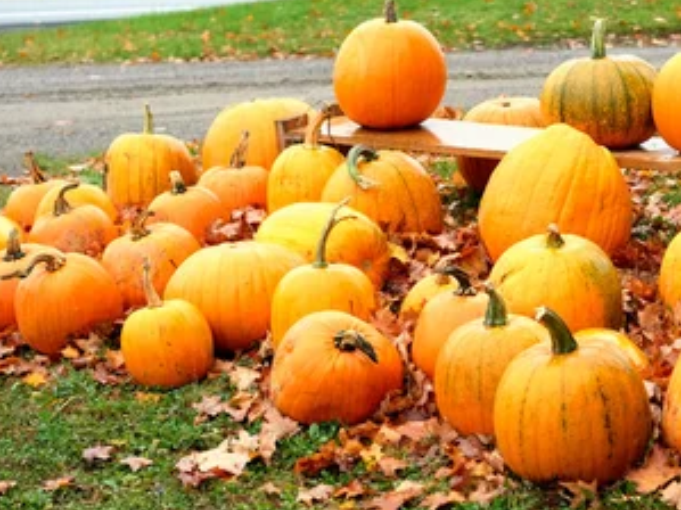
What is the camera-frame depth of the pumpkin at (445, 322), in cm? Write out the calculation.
Opposite edges: (472, 283), (412, 359)
Physical size parallel to the image plane ≈ 32.6 cm
Size in the image = √((472 - 412)² + (359 - 283)²) = 97 px
Focal length ≈ 1380 px
Depth = focal length × physical size / size in the image = 1380 × 32.6 / 97 = 463.8 cm
